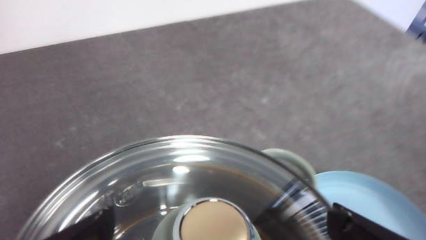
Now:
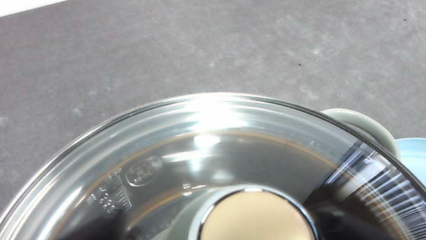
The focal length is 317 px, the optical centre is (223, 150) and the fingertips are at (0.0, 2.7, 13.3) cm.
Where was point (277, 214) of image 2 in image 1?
[228, 215]
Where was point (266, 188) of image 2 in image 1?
[223, 200]
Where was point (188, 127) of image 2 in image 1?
[165, 160]
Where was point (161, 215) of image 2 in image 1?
[140, 232]
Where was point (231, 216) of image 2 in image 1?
[201, 215]
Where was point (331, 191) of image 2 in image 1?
[275, 213]
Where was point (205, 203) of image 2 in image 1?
[184, 207]
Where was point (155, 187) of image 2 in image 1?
[136, 207]
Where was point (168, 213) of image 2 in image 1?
[146, 230]
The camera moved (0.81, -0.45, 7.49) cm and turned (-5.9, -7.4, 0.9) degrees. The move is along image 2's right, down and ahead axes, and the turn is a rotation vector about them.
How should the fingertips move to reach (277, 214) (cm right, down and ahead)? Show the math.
Same point in image 1: (228, 215)
Lens distortion: small
Without the rotation = (228, 215) rotated by (5.9, 7.4, -0.9) degrees = (270, 182)
Parallax in y = 182 − 214 = -32 px
Pixels from centre = 182 − 150 = 32 px
Depth = (focal length × move down − pixels from centre × move ahead) ÷ parallax = (317 × (-0.45) − 32 × 7.49) ÷ (-32) = (-142.65 − 239.68) ÷ (-32) = -382.33 ÷ (-32) = 11.9 cm
Right of the camera = (x − centre x) × depth ÷ focal length = (277 − 223) × 11.9 ÷ 317 = 2.0 cm
Down from the camera = (y − centre y) × depth ÷ focal length = (214 − 150) × 11.9 ÷ 317 = 2.4 cm
From the fingertips = (right, down, depth) − fingertips = (2.0, 2.4, 11.9) − (0.0, 2.7, 13.3) = (2.0, -0.3, -1.4) cm
Would closing now pinch that exact spot? maybe
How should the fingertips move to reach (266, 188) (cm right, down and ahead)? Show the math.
Same point in image 1: (223, 200)
Lens distortion: small
Without the rotation = (223, 200) rotated by (5.9, 7.4, -0.9) degrees = (265, 167)
Parallax in y = 167 − 188 = -21 px
Pixels from centre = 167 − 150 = 17 px
Depth = (focal length × move down − pixels from centre × move ahead) ÷ parallax = (317 × (-0.45) − 17 × 7.49) ÷ (-21) = (-142.65 − 127.33) ÷ (-21) = -269.98 ÷ (-21) = 12.9 cm
Right of the camera = (x − centre x) × depth ÷ focal length = (266 − 223) × 12.9 ÷ 317 = 1.7 cm
Down from the camera = (y − centre y) × depth ÷ focal length = (188 − 150) × 12.9 ÷ 317 = 1.5 cm
From the fingertips = (right, down, depth) − fingertips = (1.7, 1.5, 12.9) − (0.0, 2.7, 13.3) = (1.7, -1.2, -0.4) cm
Would closing now pinch that exact spot? maybe
